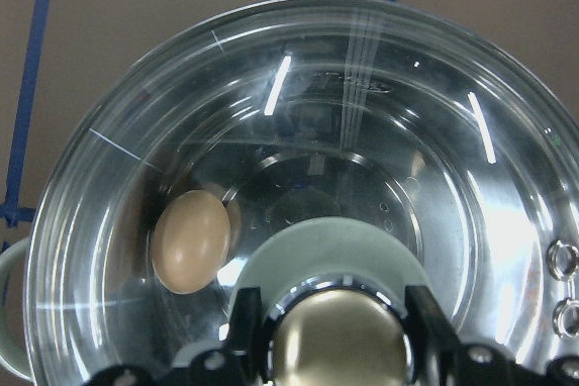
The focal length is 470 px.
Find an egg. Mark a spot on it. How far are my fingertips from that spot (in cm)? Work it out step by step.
Where the fingertips would meet: at (331, 312), depth ≈ 16.0 cm
Egg: at (190, 239), depth ≈ 25.7 cm
Ahead = object depth − fingertip depth = 25.7 − 16.0 = 9.7 cm
Right of the fingertips ≈ -7.0 cm
Down from the fingertips ≈ -0.5 cm
Total distance = √(ahead² + right² + down²) = √(9.7² + (-7.0)² + (-0.5)²) = 12.0 cm
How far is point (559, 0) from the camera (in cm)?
33.9
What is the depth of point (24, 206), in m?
0.331
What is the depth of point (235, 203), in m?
0.293
